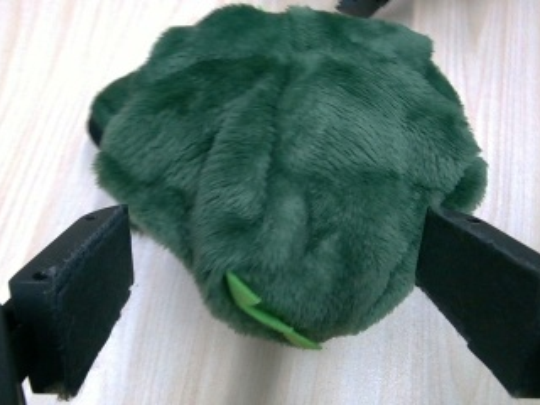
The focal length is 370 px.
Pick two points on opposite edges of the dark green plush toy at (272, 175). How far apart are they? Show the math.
Physical size ≈ 12.9 cm
Edges: (179, 258), (429, 39)
Size in the image = √((429 − 179)² + (258 − 39)²) = 332 px
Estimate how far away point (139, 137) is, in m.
0.135
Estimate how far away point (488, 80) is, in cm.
21.0
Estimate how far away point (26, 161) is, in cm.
20.4
